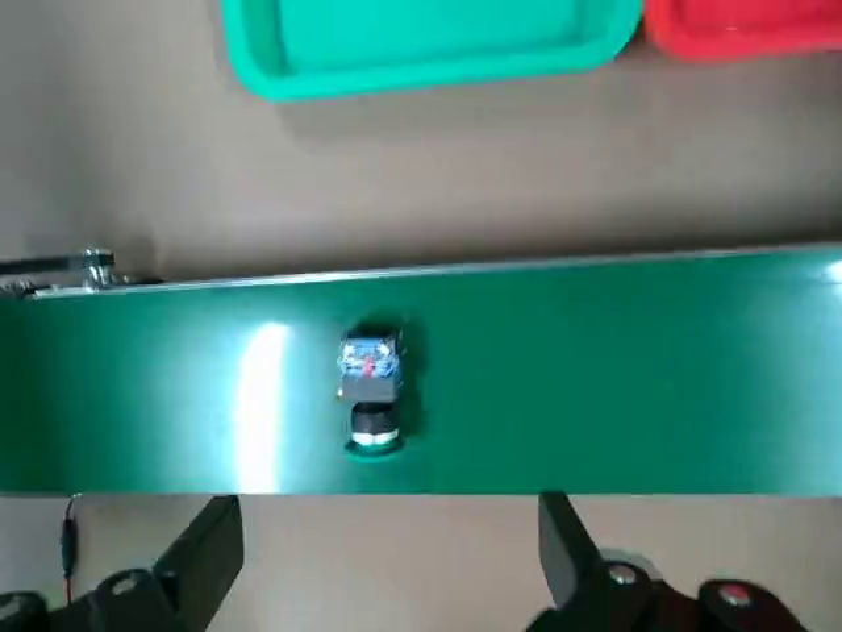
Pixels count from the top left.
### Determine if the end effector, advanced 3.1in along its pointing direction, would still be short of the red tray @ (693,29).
yep

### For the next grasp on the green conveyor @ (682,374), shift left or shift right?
right

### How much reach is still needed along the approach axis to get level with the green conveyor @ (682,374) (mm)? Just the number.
150

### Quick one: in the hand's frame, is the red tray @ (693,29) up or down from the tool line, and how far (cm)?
21.7 up

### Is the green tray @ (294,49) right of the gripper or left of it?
left

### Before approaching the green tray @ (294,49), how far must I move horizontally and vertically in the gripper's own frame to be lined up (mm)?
84 left, 220 up

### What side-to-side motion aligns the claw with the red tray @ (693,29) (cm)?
18.0 right

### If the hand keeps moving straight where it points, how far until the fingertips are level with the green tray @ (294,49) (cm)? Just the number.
23.0

